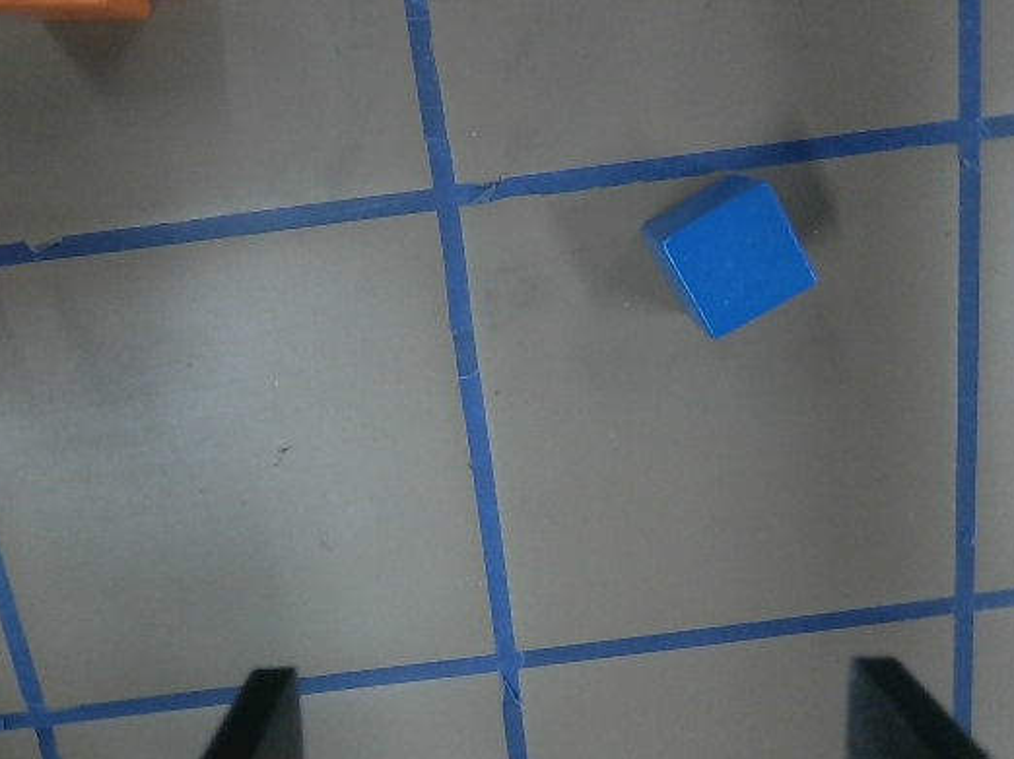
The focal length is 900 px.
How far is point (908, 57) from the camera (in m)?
0.396
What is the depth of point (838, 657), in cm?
47.1
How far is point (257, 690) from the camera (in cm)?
13.6
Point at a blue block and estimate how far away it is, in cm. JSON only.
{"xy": [727, 249], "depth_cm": 36.4}
